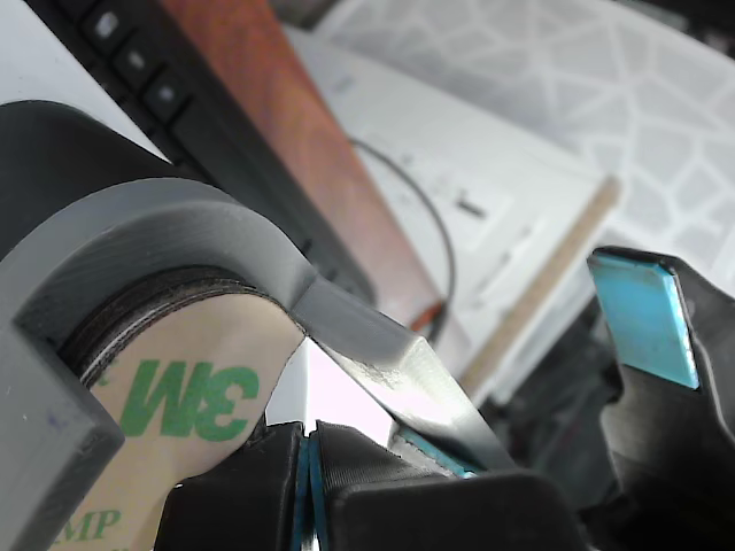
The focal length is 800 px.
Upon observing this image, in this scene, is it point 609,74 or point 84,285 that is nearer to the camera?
point 84,285

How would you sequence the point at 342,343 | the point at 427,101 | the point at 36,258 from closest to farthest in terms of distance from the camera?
the point at 36,258 < the point at 342,343 < the point at 427,101

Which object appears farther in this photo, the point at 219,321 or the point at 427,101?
the point at 427,101

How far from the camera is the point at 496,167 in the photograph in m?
1.632

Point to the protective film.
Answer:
[173,402]

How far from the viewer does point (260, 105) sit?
0.543 m

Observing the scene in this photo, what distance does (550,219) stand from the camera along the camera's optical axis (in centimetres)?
155.4

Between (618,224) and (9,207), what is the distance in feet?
6.378

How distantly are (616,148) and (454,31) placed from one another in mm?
542

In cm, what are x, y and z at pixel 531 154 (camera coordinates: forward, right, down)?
(164.6, 32.0, -29.7)

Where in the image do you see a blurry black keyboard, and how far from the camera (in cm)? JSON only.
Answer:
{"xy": [126, 56], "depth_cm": 42.4}

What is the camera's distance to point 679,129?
197.3 centimetres

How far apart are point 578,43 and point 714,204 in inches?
23.06

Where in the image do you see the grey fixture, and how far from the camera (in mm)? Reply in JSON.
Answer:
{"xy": [173, 218], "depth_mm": 98}

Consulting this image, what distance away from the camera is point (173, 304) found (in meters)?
0.095

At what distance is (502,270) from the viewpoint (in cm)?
151.4

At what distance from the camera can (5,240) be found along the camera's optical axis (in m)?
0.094

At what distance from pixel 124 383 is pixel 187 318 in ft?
0.038

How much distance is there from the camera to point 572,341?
6.749 ft

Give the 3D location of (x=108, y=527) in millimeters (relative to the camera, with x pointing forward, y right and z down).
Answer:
(101, -39, 33)
